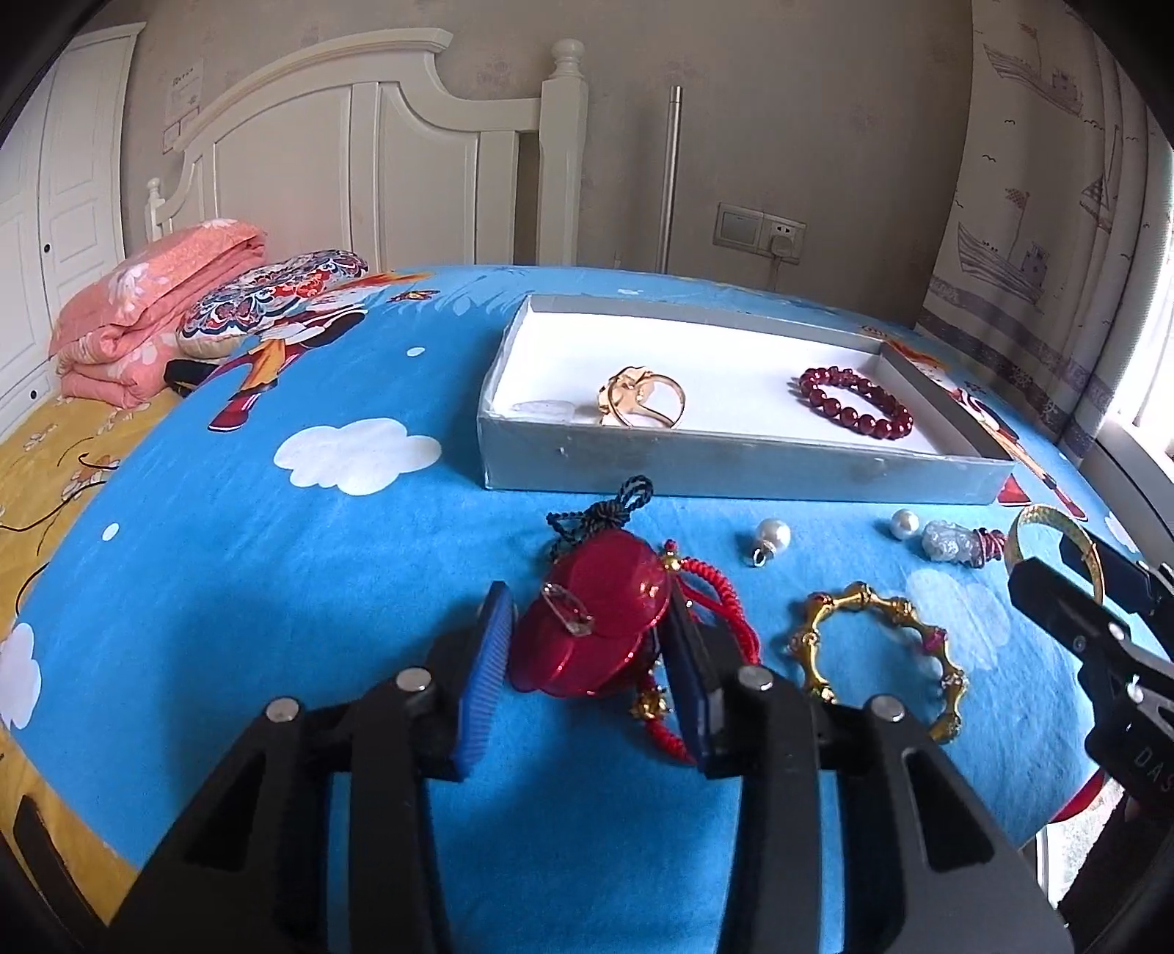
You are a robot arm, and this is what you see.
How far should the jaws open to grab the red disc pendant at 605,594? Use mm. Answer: approximately 27 mm
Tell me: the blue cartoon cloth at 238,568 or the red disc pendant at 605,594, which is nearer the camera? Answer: the red disc pendant
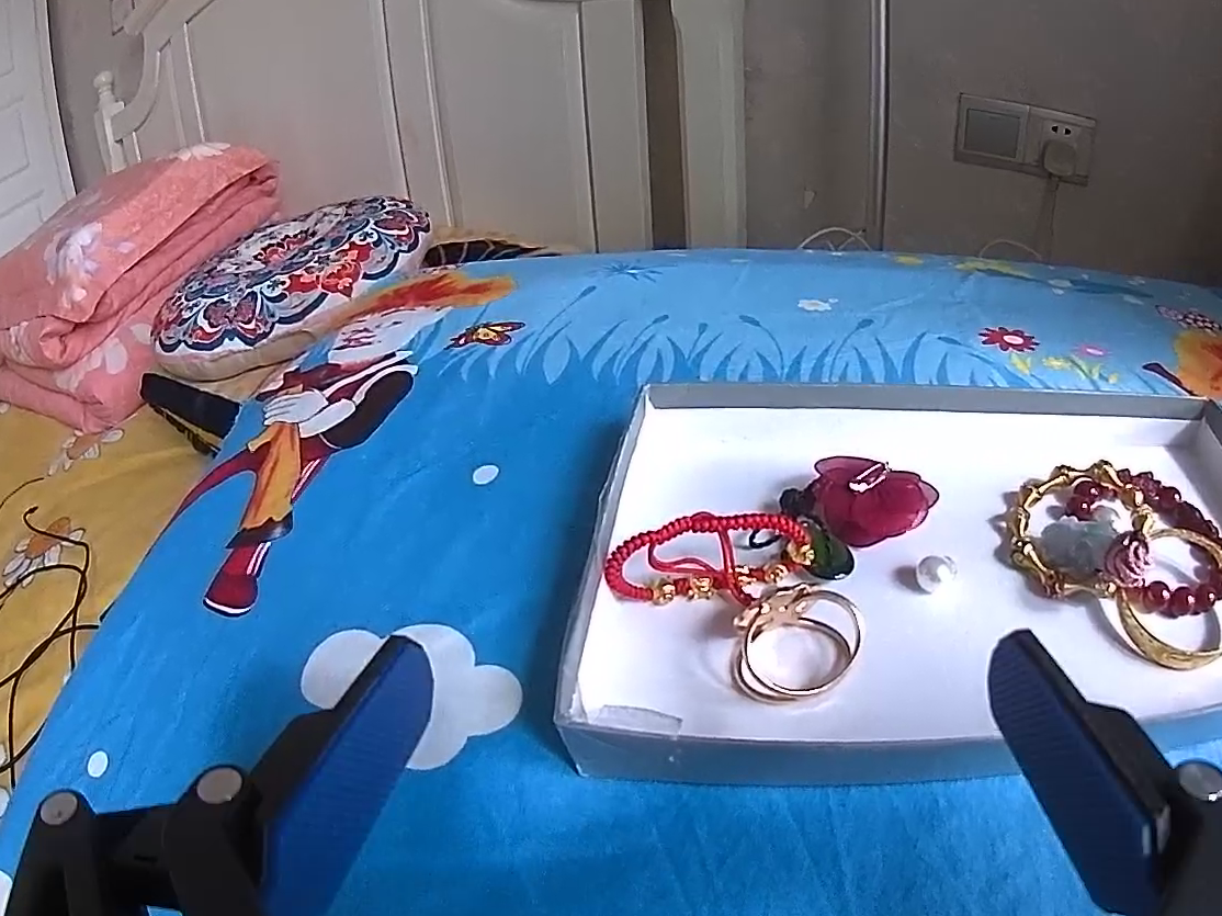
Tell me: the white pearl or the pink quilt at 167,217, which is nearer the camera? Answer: the white pearl
